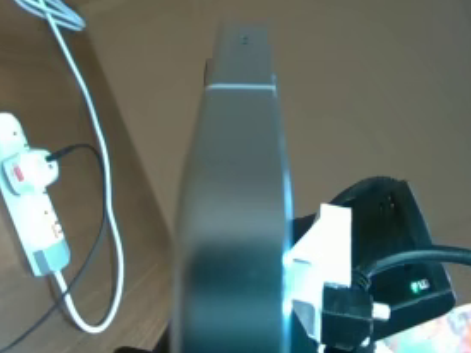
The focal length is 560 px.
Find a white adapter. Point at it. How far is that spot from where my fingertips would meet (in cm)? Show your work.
Where the fingertips would meet: at (235, 331), depth ~ 9.5 cm
White adapter: at (24, 170), depth ~ 64.2 cm
Ahead = object depth - fingertip depth = 64.2 - 9.5 = 54.7 cm
Right of the fingertips ~ -24.9 cm
Down from the fingertips ~ 0.8 cm
Total distance = sqrt(ahead**2 + right**2 + down**2) = sqrt(54.7**2 + (-24.9)**2 + 0.8**2) = 60.1 cm
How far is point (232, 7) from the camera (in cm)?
101.2
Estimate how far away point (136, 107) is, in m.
1.065
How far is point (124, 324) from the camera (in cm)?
79.7
